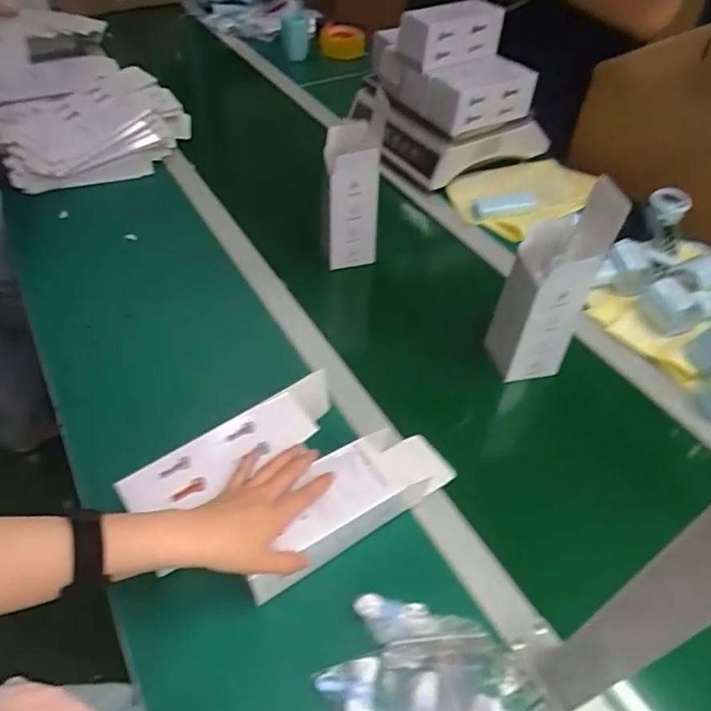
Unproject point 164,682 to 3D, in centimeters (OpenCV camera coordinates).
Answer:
(-17.3, 29.5, 50.9)

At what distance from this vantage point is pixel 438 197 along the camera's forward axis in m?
1.039

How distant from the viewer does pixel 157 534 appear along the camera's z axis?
16.98 inches

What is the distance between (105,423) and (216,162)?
61.8 centimetres

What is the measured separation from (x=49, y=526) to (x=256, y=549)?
0.159m

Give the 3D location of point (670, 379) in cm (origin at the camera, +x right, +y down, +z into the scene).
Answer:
(40.6, 3.0, 74.7)

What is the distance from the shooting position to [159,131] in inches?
41.30

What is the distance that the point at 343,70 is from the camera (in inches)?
56.97

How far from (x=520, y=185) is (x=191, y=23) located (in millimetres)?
1124

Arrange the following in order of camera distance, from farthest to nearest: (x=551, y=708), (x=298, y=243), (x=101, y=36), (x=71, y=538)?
(x=101, y=36) → (x=298, y=243) → (x=551, y=708) → (x=71, y=538)

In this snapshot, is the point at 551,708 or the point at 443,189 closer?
the point at 551,708

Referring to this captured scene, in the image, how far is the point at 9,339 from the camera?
140.7 cm

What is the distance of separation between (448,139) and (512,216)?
16.9 centimetres

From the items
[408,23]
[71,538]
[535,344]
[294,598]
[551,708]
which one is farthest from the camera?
[408,23]

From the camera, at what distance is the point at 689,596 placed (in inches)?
12.25

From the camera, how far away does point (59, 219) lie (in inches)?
36.67

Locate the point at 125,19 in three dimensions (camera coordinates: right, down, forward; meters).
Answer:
(-0.690, -1.010, 1.612)

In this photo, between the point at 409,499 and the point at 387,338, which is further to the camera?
the point at 387,338

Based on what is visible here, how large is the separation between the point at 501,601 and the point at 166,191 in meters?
0.821

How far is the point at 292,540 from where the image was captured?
0.499 metres

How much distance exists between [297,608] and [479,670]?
16.9cm

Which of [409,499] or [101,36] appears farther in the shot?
[101,36]

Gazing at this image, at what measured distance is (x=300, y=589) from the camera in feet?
1.799
